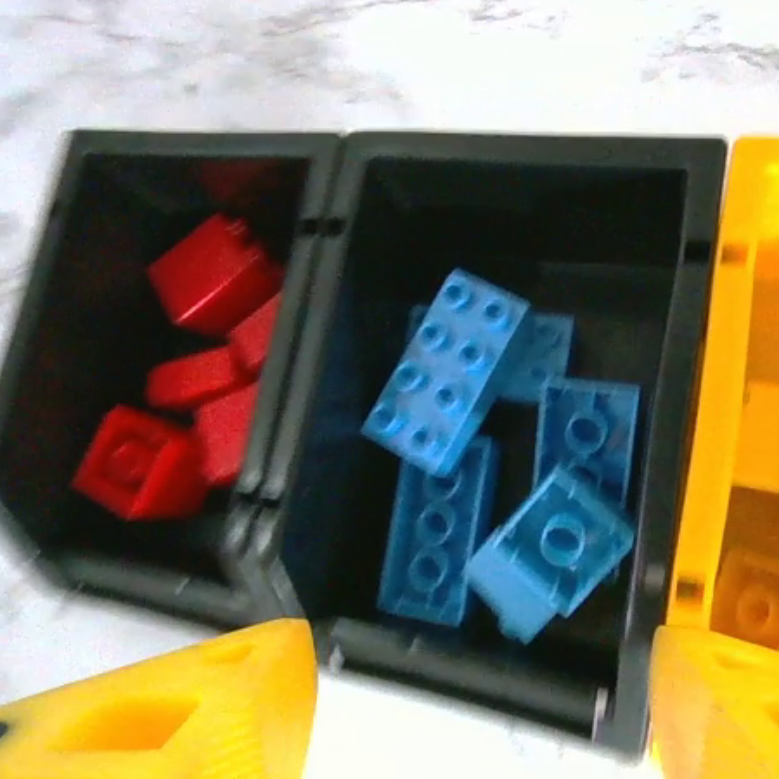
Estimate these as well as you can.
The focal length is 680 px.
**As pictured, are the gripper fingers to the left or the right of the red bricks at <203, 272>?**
right

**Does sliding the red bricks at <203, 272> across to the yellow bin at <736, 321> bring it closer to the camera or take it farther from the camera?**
closer

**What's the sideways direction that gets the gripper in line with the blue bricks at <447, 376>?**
left

